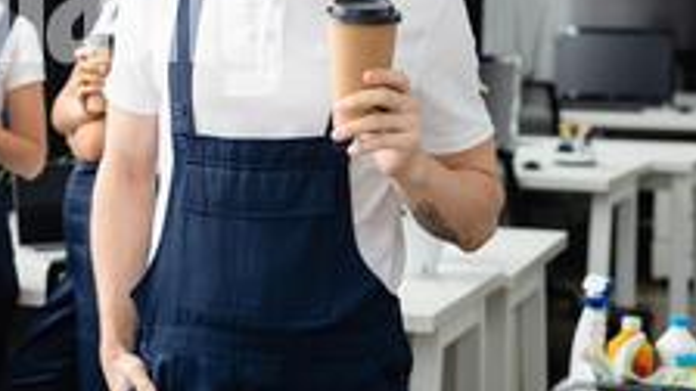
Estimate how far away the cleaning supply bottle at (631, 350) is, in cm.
245.9
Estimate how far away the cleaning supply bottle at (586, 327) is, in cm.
248.8
